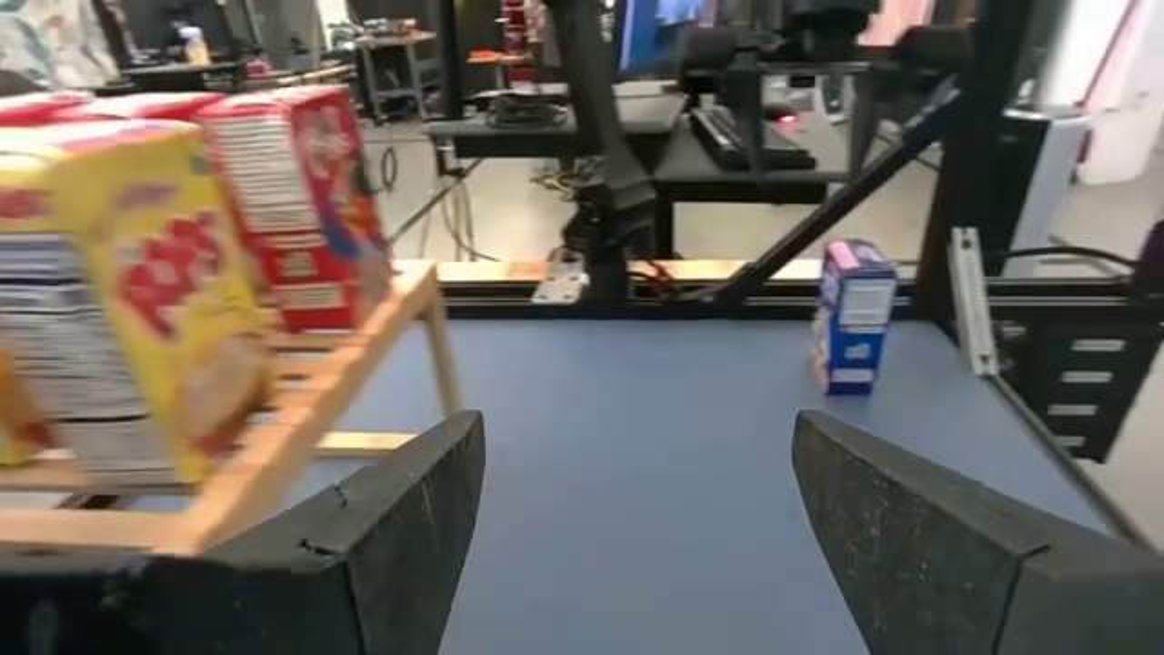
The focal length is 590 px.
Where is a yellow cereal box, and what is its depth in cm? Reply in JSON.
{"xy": [131, 324], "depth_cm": 19.2}
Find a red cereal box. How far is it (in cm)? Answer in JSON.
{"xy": [142, 106], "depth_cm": 29.1}
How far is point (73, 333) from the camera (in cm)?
18.4
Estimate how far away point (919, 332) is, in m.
0.623
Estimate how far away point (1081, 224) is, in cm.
295.2
